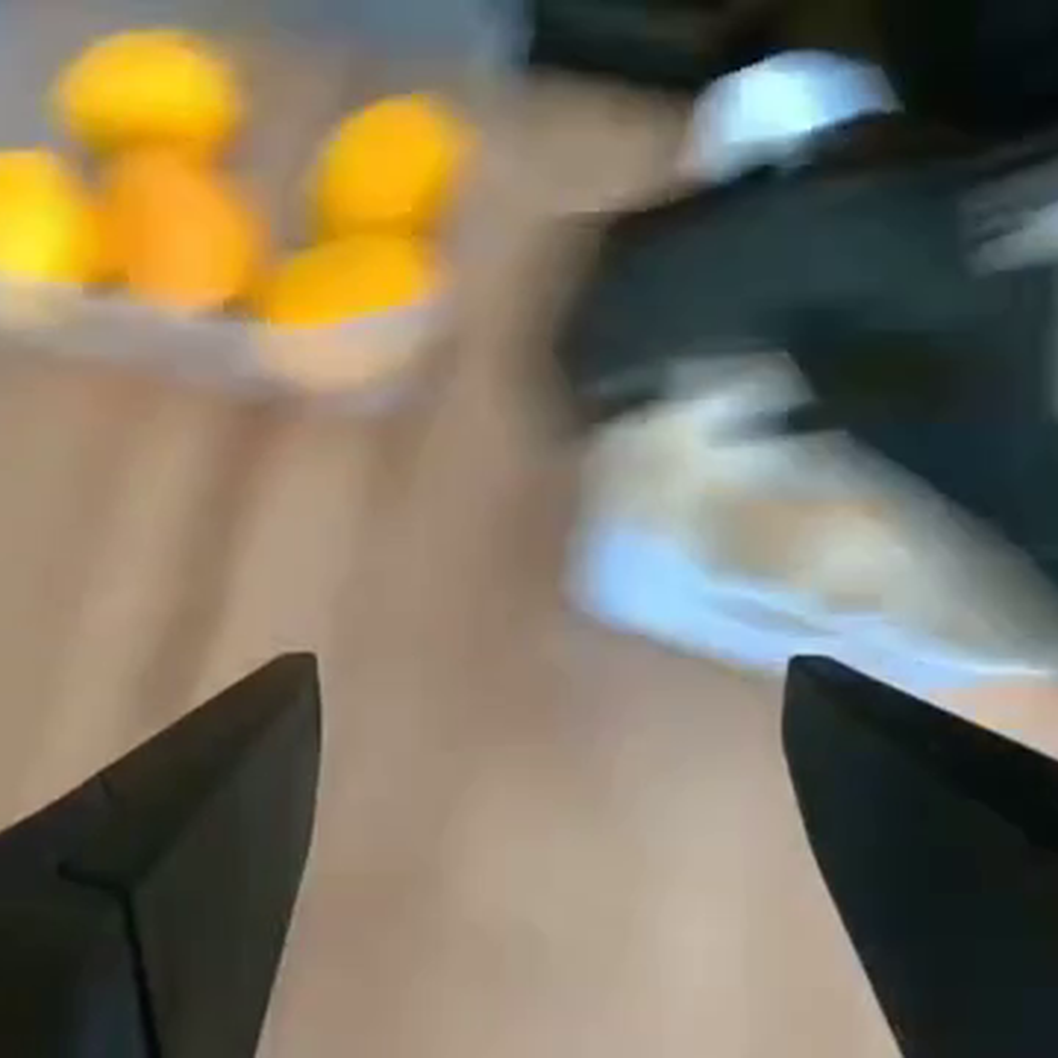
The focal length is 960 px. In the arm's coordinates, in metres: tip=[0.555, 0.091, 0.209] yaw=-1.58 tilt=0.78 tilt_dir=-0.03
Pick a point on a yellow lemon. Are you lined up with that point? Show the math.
Yellow lemon: pixel (148, 89)
Spot straight below the gripper: (483, 865)
Error right in the image ≈ -0.118 m
Error up in the image ≈ 0.248 m
Image right, in the arm's axes = (cos(yaw), sin(yaw)) = (cos(-1.58), sin(-1.58)) = (-0.009, -1.000)
Image up, in the arm's axes = (-sin(yaw), cos(yaw)) = (1.000, -0.009)
Move = error right × image right + error up × image up = -0.118 × (-0.009, -1.000) + 0.248 × (1.000, -0.009) = (0.249, 0.116) m
Goal = tip + move = (0.555, 0.091) + (0.249, 0.116) = (0.804, 0.207) m
Distance to move = √(0.249² + 0.116²) = 0.275 m
Lined up (within 0.02 m)? 0.275 ≥ 0.02, so no
